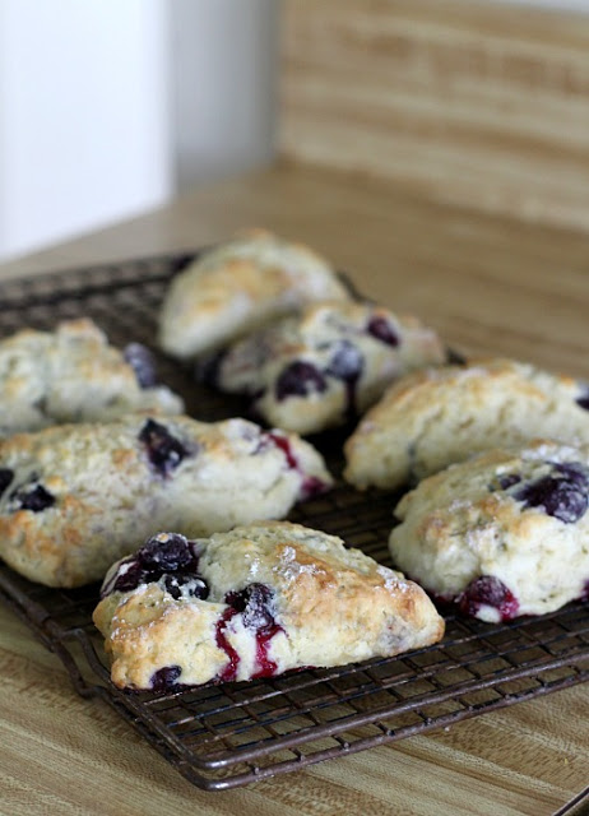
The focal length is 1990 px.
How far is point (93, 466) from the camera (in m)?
0.564
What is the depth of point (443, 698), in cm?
48.6
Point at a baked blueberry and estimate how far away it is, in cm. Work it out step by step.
Pixel: (488, 597)
Endpoints: (462, 593), (518, 603)
Size in the image = √((518 − 462)² + (603 − 593)²) = 57 px
Actual size ≈ 1.5 cm
Distance = focal length × actual size / size in the image = 1990 × 1.5 / 57 = 52.4 cm
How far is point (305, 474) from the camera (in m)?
0.592
